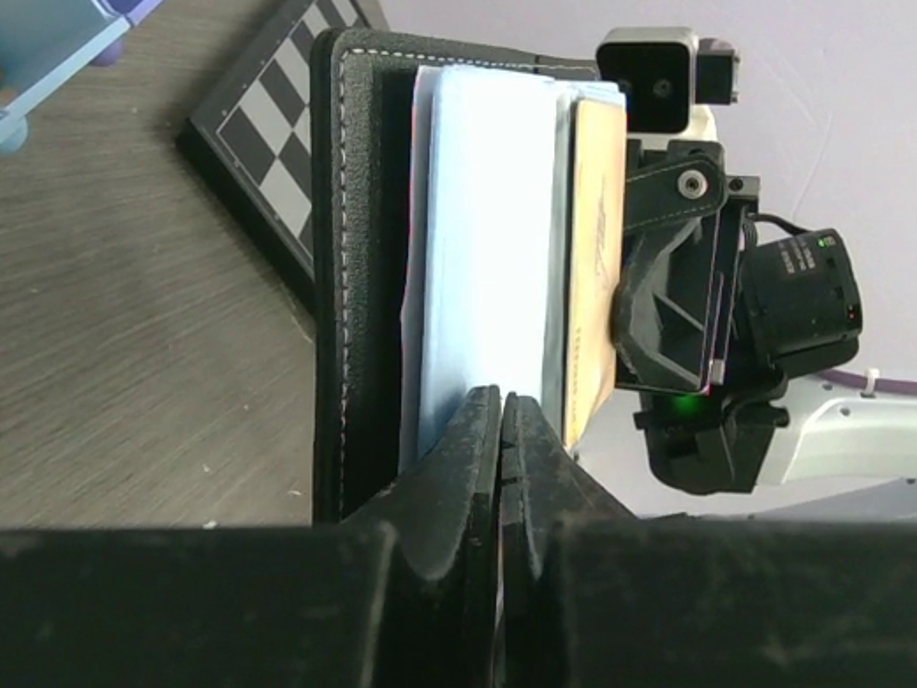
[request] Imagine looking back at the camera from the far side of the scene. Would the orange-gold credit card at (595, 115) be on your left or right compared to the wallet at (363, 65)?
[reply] left
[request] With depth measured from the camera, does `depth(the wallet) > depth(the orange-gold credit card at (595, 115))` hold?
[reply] no
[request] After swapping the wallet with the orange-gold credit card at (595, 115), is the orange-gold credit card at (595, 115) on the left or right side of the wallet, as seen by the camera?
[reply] left
